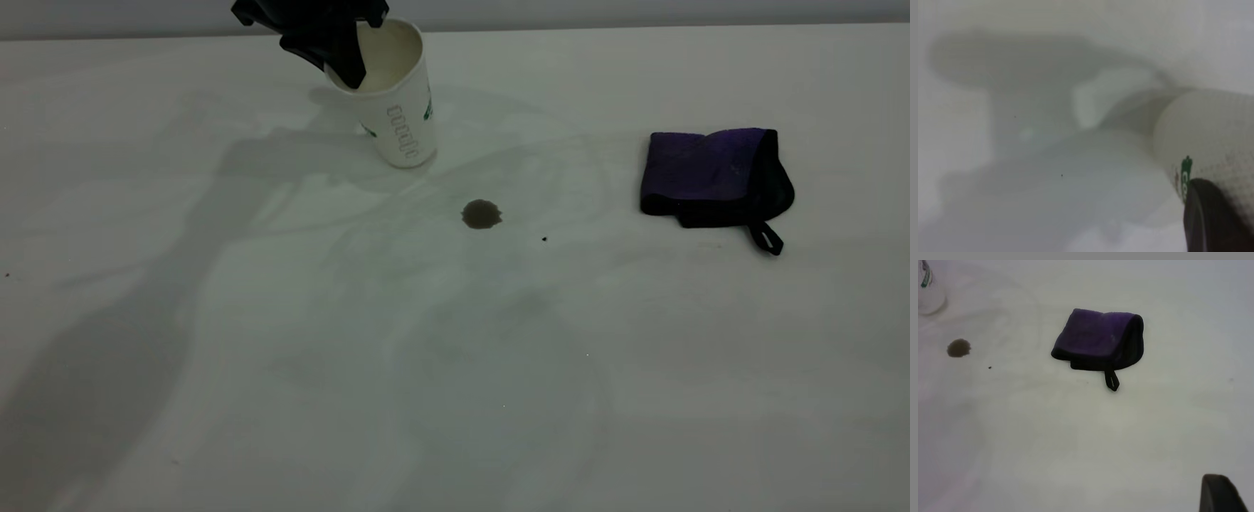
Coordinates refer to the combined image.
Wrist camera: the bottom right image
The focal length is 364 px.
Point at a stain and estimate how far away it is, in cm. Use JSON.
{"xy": [959, 348], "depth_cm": 58.4}
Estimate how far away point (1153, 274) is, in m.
0.666
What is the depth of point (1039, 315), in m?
0.619
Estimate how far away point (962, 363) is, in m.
0.569
